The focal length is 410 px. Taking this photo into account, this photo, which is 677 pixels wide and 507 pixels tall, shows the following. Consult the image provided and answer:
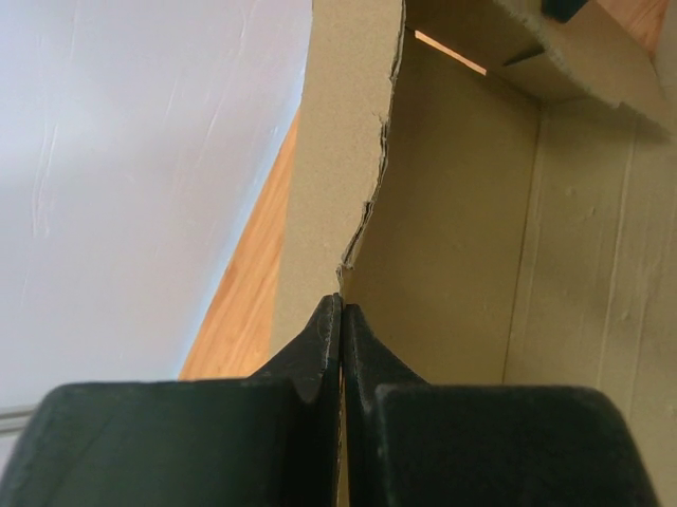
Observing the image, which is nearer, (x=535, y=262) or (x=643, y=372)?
(x=643, y=372)

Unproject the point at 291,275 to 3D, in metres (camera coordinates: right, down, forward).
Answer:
(-0.022, 0.007, 0.172)

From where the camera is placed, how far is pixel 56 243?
0.490 metres

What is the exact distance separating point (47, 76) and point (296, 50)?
258 millimetres

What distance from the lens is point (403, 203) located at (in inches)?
8.93

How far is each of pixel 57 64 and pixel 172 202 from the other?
18.8 cm

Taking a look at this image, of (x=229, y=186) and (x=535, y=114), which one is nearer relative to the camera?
(x=535, y=114)

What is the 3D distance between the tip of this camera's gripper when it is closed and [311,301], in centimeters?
1.6

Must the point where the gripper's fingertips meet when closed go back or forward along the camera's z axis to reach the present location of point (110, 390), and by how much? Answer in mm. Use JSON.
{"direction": "back", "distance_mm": 116}

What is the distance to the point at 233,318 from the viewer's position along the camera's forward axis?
58.3cm

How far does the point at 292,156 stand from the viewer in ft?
1.679

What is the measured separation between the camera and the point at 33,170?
43.2 cm

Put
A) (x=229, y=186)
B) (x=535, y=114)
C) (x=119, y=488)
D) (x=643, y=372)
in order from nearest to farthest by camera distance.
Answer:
(x=119, y=488)
(x=643, y=372)
(x=535, y=114)
(x=229, y=186)

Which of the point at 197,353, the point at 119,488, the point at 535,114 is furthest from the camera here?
the point at 197,353

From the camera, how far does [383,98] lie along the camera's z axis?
0.477 ft

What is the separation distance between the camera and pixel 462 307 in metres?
0.257

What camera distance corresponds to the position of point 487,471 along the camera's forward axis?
0.030 m

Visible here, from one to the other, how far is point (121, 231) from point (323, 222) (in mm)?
453

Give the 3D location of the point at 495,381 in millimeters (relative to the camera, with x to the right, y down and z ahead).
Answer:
(103, 85, 281)

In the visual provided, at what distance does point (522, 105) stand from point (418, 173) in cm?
9.7

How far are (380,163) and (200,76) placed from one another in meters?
0.394

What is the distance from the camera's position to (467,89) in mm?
240

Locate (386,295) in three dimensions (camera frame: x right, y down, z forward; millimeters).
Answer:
(23, 21, 227)

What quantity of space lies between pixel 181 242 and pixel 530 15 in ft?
1.653

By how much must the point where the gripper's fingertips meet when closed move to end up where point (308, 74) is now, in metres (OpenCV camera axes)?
(-0.015, -0.097, 0.027)

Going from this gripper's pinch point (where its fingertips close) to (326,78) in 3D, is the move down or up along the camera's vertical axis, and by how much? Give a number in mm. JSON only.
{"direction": "up", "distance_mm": 92}

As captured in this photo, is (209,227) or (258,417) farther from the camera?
(209,227)
